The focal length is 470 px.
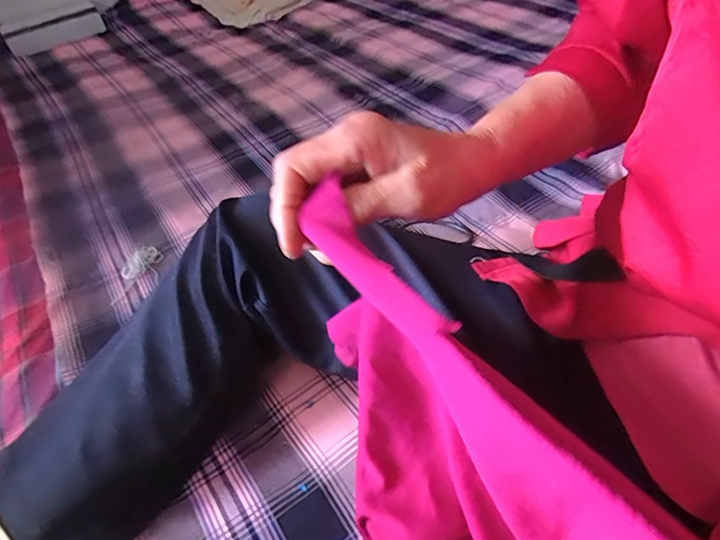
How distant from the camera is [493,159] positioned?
28.8cm

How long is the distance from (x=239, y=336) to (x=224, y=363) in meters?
0.027

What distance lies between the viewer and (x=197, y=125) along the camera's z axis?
90.7cm

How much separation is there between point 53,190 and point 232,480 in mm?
597

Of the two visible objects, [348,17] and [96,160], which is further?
[348,17]

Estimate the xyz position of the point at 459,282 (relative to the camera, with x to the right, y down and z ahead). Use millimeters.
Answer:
(88, 11, 413)

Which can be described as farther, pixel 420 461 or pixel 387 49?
pixel 387 49

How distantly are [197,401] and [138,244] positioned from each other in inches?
13.57

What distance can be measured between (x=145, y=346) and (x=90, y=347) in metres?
0.196

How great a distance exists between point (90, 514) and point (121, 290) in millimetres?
297

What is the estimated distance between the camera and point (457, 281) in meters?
0.413

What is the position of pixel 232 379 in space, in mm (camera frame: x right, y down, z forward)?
(-116, 99, 423)

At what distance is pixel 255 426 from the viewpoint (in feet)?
1.532

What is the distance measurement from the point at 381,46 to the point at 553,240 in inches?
31.20

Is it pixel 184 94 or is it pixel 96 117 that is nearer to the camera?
pixel 96 117

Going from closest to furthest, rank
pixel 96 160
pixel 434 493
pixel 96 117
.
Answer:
pixel 434 493 < pixel 96 160 < pixel 96 117

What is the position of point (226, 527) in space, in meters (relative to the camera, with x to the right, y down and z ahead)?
(-0.114, 0.220, 0.398)

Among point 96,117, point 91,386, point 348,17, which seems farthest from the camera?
point 348,17

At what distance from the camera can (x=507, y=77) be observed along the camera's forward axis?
85.1 centimetres

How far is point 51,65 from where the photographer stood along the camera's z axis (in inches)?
48.55

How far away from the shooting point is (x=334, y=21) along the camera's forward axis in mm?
1178

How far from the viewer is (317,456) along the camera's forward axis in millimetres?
435

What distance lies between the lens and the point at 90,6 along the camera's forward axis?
1.328 metres
